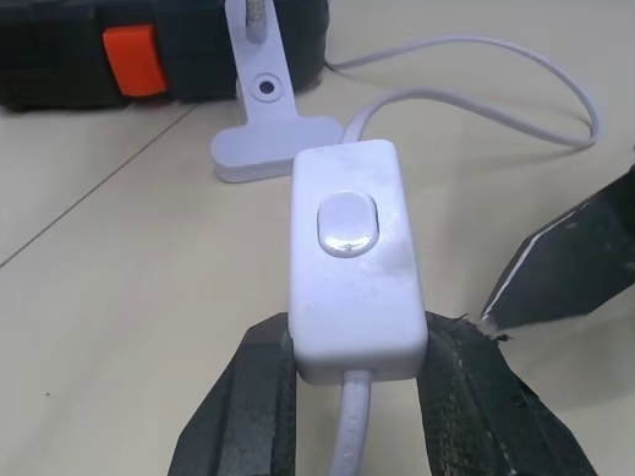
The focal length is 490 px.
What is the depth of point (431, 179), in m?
0.25
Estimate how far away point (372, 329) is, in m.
0.08
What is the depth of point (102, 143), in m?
0.30
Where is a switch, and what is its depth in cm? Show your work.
Position in the image: (351, 252)
Opposite edges: (317, 223), (378, 223)
Apparent span = 378 − 317 = 61 px
Physical span ≈ 1.1 cm
Distance from the camera = focal length × physical span / apparent span = 490 × 1.1 / 61 = 8.8 cm
